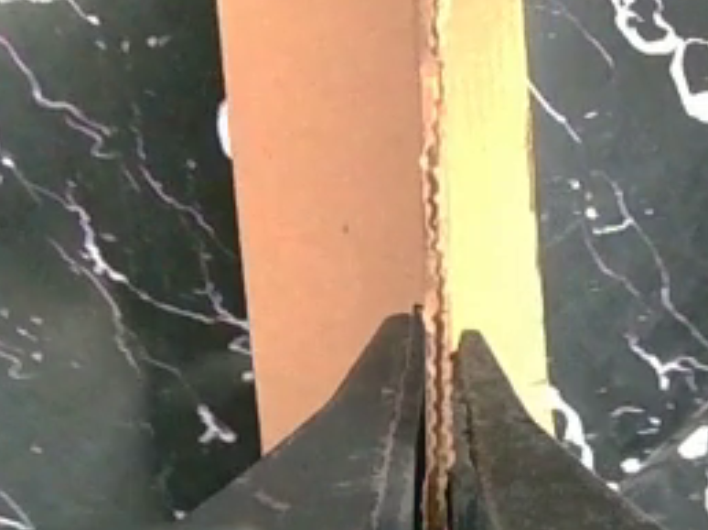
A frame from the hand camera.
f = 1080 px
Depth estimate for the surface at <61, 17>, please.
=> around 0.31 m
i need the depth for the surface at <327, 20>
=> around 0.23 m
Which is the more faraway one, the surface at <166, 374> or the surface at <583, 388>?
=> the surface at <583, 388>
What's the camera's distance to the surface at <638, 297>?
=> around 0.41 m
